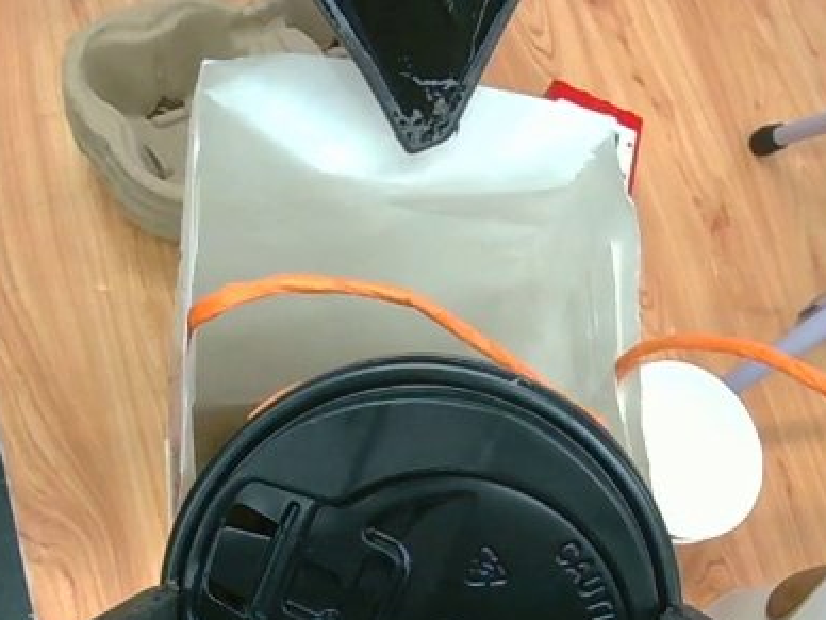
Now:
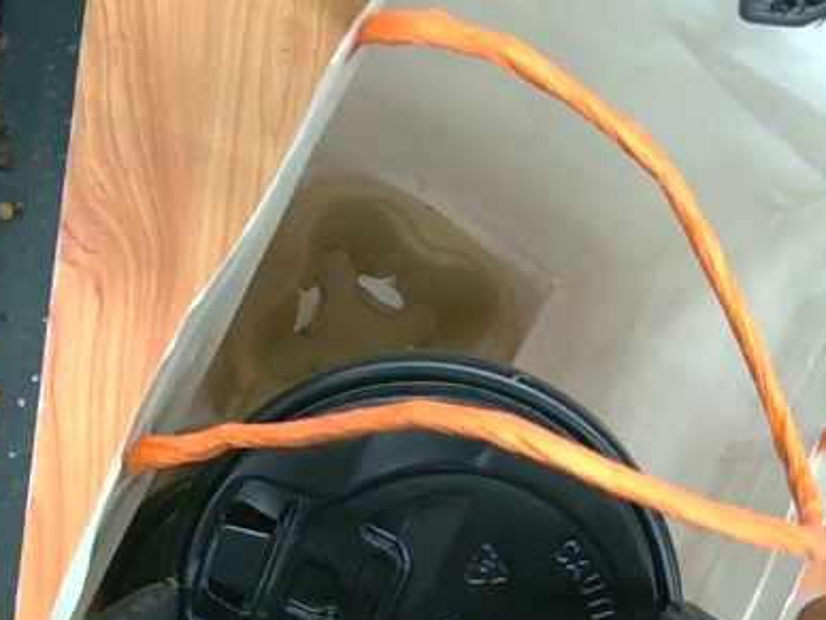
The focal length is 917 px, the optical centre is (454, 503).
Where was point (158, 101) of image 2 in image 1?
[64, 406]
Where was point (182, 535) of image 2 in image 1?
moved
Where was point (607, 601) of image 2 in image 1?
moved
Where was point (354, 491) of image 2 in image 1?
moved
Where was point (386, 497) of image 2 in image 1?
moved
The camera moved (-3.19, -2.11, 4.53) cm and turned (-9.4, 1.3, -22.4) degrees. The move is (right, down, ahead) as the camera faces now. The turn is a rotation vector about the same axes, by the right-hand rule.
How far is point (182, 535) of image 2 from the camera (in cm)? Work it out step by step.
Same point in image 1: it moved, so can't triangulate
Depth ≈ 13.9 cm
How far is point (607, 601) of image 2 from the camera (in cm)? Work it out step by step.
Same point in image 1: it moved, so can't triangulate
Depth ≈ 14.2 cm
